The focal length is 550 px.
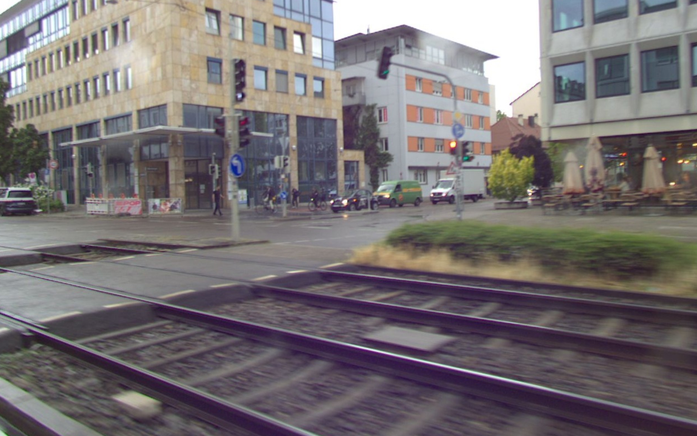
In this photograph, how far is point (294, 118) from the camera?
43509mm

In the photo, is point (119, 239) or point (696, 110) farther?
point (696, 110)

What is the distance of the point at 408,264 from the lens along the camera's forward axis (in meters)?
9.35

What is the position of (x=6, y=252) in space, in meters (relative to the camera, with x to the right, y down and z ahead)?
(-8.75, 0.85, 14.16)

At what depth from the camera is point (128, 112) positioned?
39034 mm

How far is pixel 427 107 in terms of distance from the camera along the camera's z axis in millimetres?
58824

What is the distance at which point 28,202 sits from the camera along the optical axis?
3875 centimetres

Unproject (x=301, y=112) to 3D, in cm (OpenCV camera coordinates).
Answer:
(-377, -826, 4409)

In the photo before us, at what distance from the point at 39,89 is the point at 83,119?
9486 millimetres

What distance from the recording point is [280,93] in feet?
139

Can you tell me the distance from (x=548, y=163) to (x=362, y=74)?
30.0m

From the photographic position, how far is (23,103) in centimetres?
5205

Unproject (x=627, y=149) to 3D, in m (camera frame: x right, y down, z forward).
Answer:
(15.33, -3.63, 30.44)

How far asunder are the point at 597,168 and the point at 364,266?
684 inches

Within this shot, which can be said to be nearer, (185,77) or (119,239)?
(119,239)

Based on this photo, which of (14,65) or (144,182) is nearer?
(144,182)

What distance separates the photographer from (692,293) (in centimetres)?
688

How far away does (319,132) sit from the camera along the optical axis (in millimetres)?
46174

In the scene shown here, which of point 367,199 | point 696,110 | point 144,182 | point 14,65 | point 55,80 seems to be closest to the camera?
point 696,110

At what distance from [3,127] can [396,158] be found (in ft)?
117

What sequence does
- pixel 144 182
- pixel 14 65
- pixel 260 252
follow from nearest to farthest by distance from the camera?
1. pixel 260 252
2. pixel 144 182
3. pixel 14 65

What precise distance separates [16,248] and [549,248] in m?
13.6

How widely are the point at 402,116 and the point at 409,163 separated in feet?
15.3
